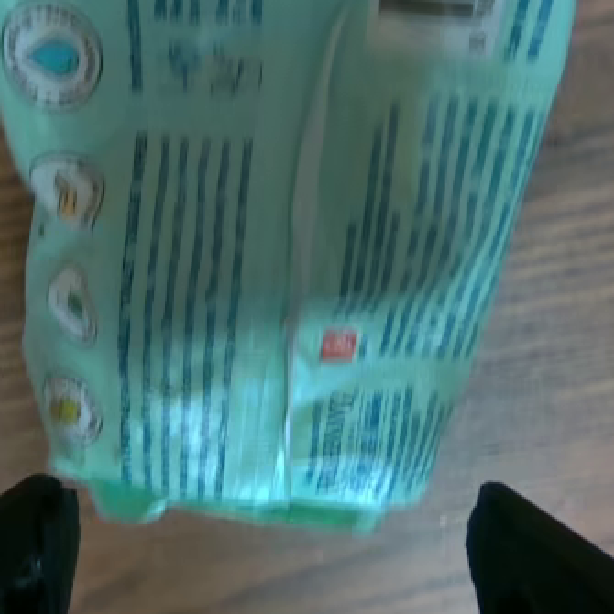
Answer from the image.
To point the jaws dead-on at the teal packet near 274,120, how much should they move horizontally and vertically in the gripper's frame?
2 millimeters right, 59 millimeters up

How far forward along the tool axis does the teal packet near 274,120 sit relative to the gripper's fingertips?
10 millimeters

